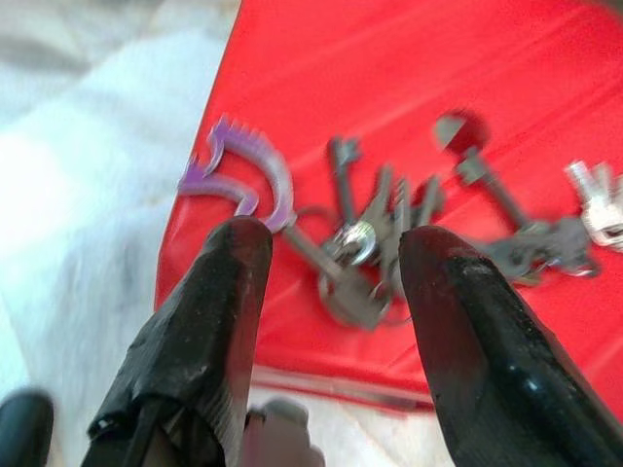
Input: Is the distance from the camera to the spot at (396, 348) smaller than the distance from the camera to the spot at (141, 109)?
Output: yes
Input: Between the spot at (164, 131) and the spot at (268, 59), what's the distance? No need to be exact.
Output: approximately 50 cm
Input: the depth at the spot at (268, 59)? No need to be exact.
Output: approximately 18 cm
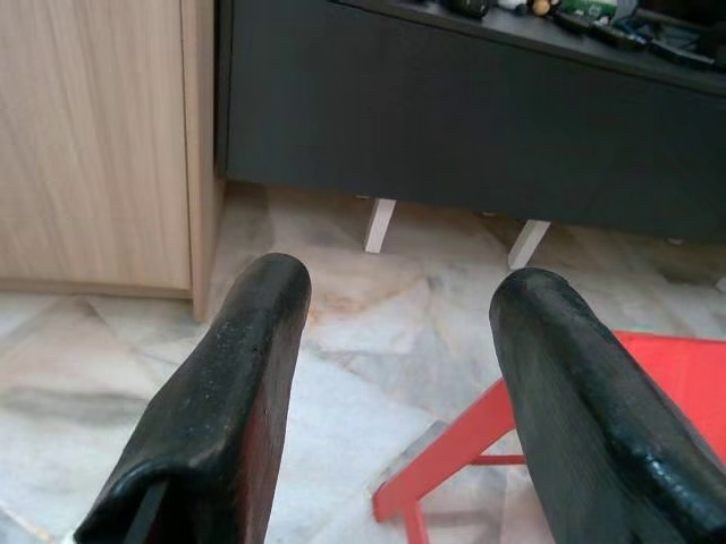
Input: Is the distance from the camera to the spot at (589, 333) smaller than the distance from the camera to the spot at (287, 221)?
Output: yes
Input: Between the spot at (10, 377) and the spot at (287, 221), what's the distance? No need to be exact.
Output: approximately 62 cm
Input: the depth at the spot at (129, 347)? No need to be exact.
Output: approximately 77 cm
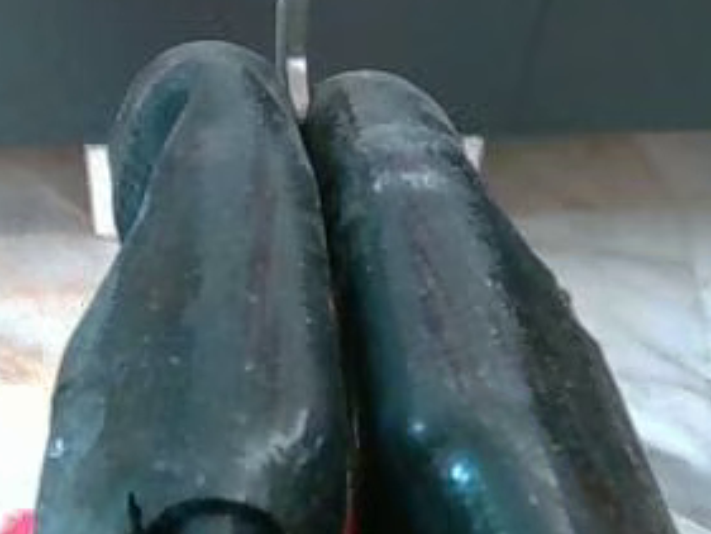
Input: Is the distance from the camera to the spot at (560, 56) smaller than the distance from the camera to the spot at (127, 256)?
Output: no
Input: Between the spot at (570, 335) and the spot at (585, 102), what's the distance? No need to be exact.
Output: approximately 96 cm
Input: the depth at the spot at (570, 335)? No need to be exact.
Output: approximately 7 cm
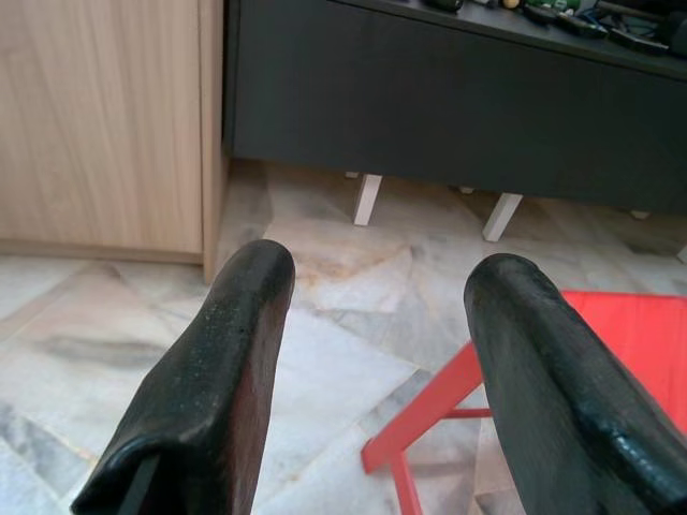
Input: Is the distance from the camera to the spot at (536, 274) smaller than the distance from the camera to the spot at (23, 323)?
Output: yes
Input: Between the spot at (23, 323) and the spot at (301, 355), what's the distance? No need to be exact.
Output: approximately 48 cm
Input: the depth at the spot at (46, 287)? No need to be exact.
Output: approximately 81 cm
